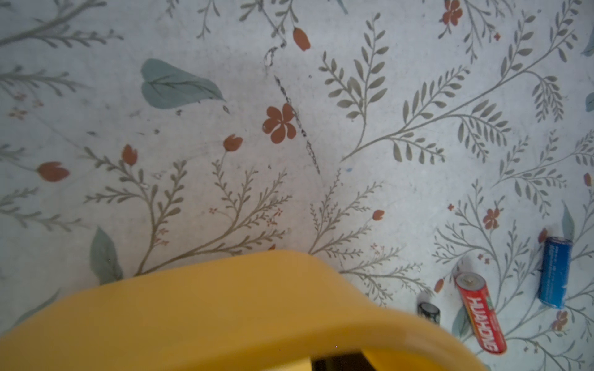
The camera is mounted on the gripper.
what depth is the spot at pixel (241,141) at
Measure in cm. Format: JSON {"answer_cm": 9.4}
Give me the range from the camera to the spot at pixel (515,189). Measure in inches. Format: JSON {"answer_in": 4.9}
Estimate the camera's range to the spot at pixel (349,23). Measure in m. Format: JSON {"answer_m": 0.096}
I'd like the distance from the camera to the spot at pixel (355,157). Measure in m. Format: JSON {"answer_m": 0.102}
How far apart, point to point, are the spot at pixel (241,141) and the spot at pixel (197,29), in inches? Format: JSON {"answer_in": 1.8}
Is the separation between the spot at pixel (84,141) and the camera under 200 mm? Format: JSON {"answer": true}
